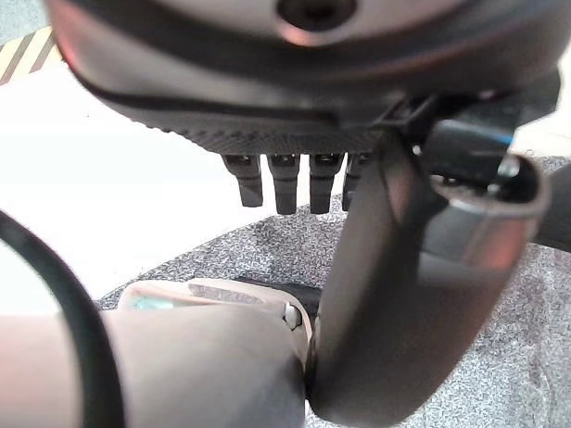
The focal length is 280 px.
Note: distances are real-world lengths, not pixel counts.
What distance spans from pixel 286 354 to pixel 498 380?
1.787 ft

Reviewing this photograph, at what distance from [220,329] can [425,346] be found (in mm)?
59

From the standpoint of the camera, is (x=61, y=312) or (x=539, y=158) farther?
(x=539, y=158)

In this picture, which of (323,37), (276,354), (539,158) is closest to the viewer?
(323,37)

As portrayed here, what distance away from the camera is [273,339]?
101 mm

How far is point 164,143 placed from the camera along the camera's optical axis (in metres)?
0.503

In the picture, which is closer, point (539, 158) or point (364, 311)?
point (364, 311)

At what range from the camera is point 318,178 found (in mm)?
159

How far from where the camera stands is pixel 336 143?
0.073 m

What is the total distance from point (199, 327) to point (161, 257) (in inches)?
16.85

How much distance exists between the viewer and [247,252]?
1.544 ft

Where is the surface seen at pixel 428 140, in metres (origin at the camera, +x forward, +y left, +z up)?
(0.051, -0.026, 0.013)

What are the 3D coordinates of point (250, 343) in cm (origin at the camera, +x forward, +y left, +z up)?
(9.0, 1.1, -4.2)

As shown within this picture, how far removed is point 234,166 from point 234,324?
0.074 meters

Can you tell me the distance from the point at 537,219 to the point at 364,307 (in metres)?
0.037

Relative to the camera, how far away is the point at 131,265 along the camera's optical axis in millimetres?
472

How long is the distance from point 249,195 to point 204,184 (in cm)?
33.9

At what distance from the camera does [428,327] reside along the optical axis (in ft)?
0.197

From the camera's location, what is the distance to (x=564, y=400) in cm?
44.5

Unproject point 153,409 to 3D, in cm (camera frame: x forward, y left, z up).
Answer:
(6.0, 2.8, -4.2)

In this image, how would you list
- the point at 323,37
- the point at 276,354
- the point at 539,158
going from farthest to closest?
the point at 539,158
the point at 276,354
the point at 323,37

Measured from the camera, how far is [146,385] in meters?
0.063

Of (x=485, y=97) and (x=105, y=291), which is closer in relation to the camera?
(x=485, y=97)
